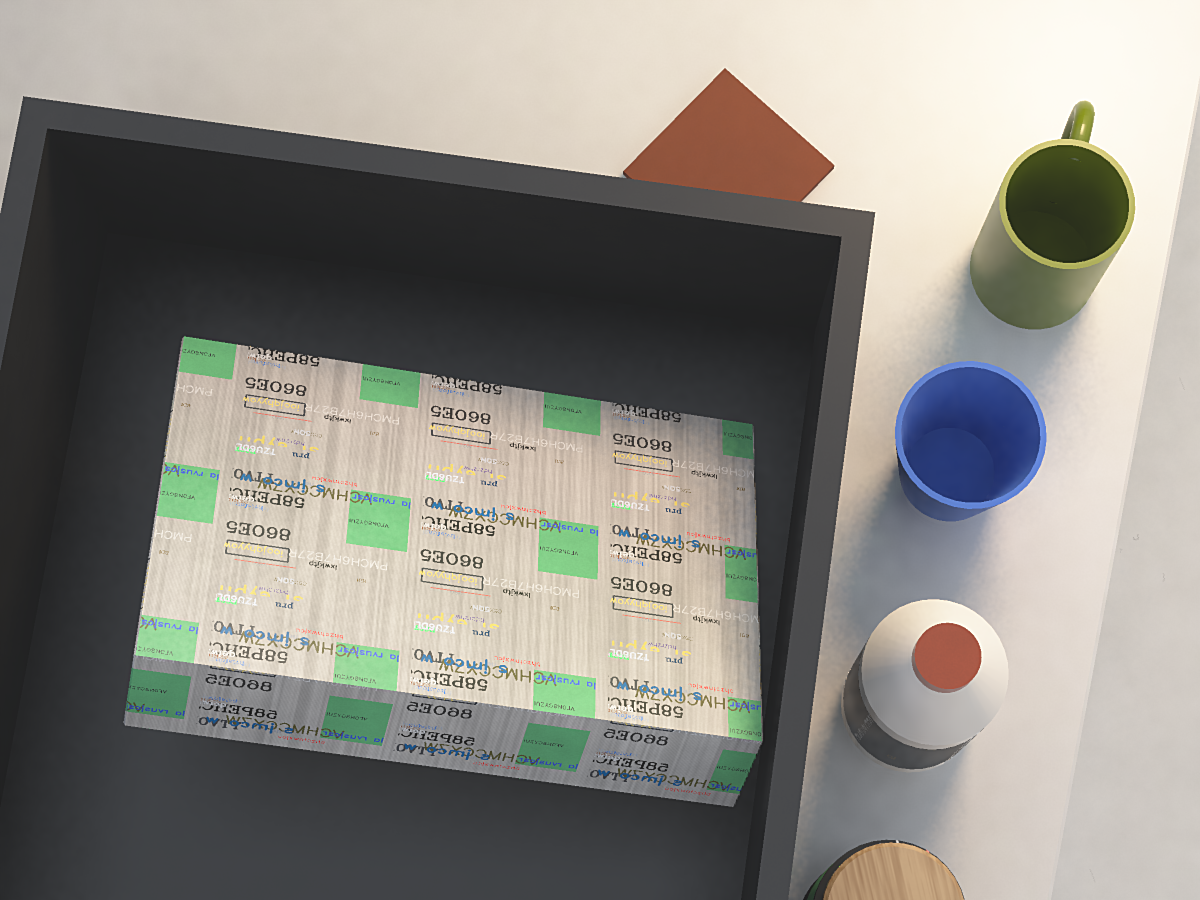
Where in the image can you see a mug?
(1057, 224)

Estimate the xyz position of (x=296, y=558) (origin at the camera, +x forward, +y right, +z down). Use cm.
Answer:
(130.3, -13.9, 5.0)

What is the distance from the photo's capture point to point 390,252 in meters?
1.45

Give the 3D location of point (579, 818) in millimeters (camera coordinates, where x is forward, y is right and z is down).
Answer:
(1422, -10, 184)

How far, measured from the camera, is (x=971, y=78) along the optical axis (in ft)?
4.95

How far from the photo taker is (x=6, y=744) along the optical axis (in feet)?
4.65

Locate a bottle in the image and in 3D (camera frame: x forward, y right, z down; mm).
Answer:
[924, 685], at (1283, 146, 106)

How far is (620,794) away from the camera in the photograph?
1.43 metres

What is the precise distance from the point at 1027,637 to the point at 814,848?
6.01 inches

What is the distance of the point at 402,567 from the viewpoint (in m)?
1.31

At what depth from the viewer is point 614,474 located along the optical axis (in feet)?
4.52

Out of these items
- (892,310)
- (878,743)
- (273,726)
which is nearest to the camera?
(273,726)

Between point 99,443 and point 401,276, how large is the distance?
0.18 metres

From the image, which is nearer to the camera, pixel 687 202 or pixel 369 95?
pixel 687 202

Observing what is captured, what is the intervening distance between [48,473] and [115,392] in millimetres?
65

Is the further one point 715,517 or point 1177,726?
point 1177,726

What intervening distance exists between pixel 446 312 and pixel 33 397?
22.5cm

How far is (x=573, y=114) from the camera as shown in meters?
1.51

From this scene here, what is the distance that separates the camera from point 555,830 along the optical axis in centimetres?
142.1
